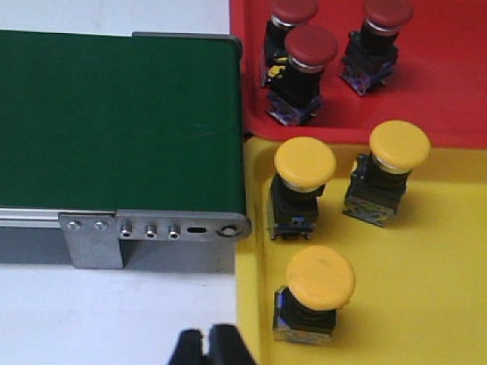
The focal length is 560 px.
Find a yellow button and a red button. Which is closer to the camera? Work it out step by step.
Yellow button: pixel (319, 274), depth ~ 30.3 cm
Red button: pixel (294, 5), depth ~ 41.7 cm
Compare the depths: 30.3 < 41.7
Closer: yellow button
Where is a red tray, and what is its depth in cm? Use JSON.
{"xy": [484, 77], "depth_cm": 49.4}
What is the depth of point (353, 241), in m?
0.401
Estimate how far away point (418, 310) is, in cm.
37.4
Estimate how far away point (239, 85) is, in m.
0.388
